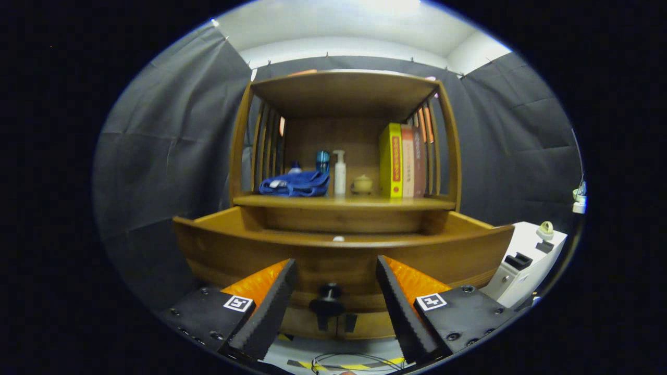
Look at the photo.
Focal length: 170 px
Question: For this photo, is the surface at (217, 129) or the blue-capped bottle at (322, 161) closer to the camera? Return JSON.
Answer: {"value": "blue-capped bottle at (322, 161)"}

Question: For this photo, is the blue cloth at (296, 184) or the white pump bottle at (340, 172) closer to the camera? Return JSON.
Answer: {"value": "blue cloth"}

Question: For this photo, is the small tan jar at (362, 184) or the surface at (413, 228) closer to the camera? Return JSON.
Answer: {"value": "surface at (413, 228)"}

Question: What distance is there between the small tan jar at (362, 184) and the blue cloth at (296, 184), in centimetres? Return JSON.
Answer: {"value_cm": 26.9}

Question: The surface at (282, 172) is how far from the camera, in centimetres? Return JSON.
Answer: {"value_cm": 70.6}

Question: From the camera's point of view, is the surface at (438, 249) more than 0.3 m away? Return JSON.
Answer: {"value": false}

